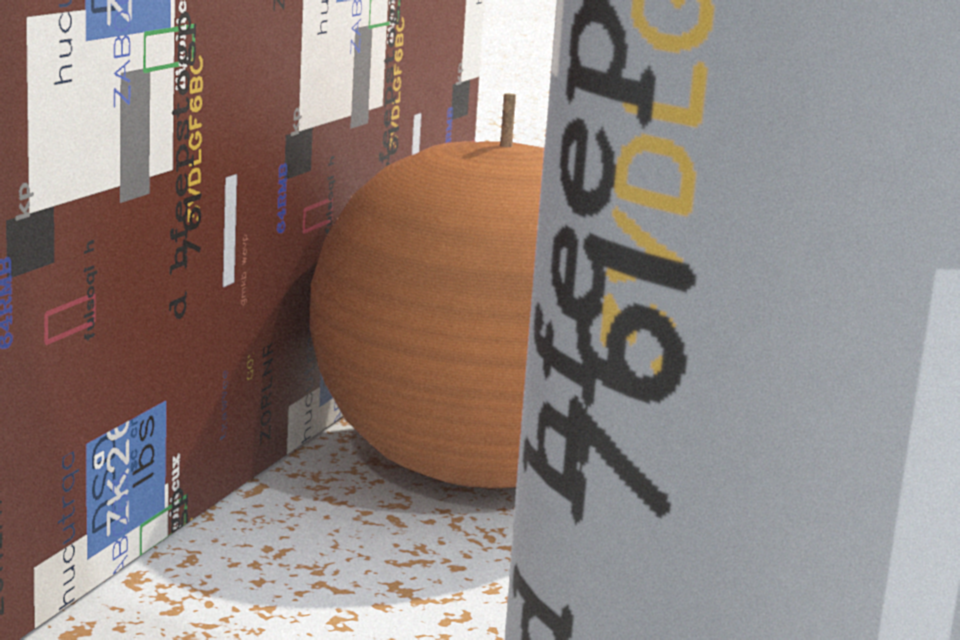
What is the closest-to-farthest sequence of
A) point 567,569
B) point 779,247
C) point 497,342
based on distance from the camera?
point 779,247 → point 567,569 → point 497,342

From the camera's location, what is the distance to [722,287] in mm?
135

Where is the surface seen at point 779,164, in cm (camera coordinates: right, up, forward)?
(2.4, 1.3, 13.0)

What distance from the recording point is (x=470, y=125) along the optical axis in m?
0.393

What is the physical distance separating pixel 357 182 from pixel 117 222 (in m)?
0.090

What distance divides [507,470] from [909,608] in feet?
0.530

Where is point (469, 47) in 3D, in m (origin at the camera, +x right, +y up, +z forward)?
(-0.003, 0.065, 0.384)

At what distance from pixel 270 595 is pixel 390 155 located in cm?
11.7

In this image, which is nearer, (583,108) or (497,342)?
(583,108)

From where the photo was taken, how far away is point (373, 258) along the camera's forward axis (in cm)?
29.1

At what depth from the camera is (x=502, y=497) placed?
314 millimetres

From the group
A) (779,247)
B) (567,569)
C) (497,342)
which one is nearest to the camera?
(779,247)

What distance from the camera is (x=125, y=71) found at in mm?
247

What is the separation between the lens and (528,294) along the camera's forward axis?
0.282m

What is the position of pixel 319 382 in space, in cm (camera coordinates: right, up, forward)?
(-3.4, -1.3, 33.5)

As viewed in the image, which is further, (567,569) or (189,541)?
(189,541)

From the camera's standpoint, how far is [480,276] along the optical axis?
0.283 m

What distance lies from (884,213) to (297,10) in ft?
0.616

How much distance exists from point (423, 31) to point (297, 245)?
2.70 inches

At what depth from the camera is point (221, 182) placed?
0.282m

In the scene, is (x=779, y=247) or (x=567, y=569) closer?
(x=779, y=247)

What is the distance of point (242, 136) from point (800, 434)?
17.1 centimetres

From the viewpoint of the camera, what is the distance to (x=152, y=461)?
275mm
